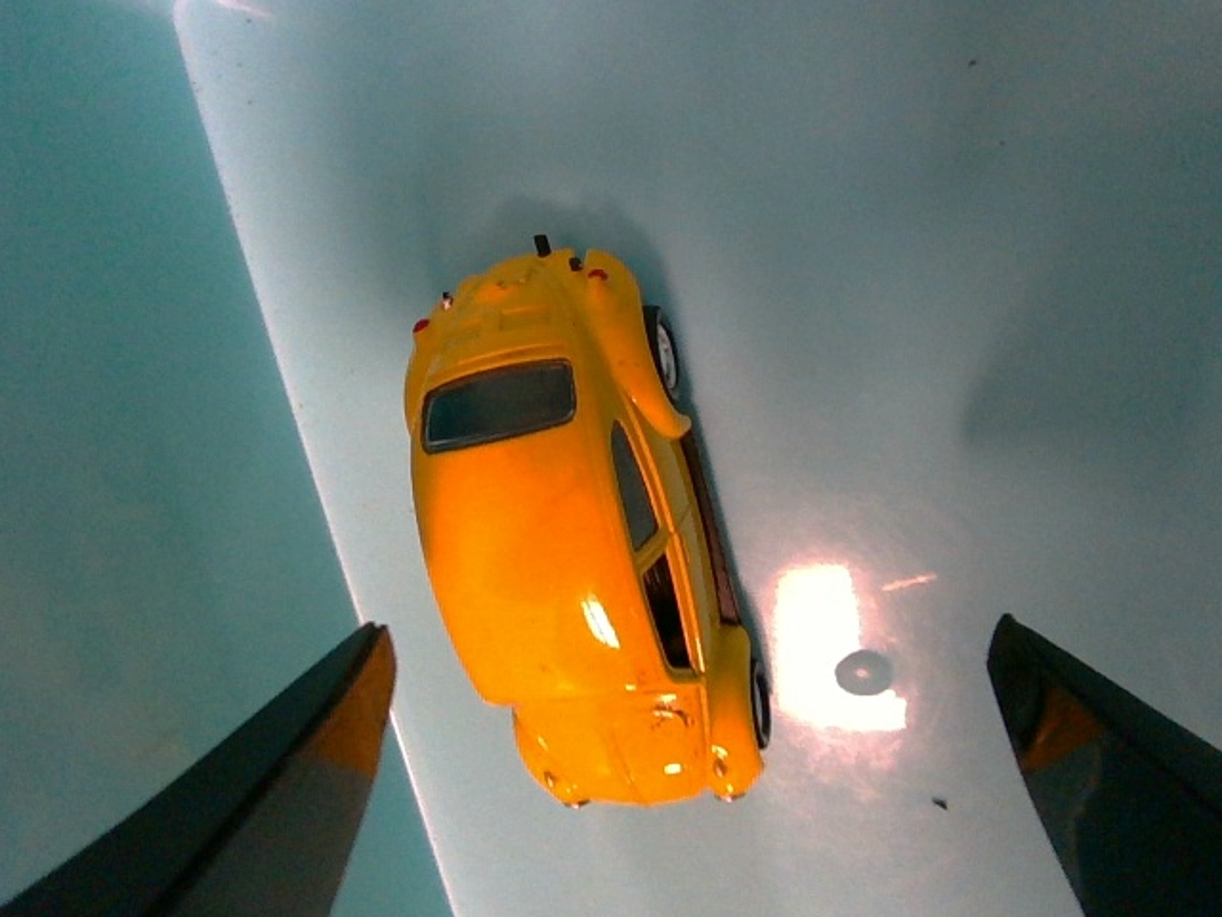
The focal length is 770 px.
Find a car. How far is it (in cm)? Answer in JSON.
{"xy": [575, 554], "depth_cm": 10.7}
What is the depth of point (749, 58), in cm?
12.4
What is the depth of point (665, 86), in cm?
12.7
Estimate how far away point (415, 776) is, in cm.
18.3
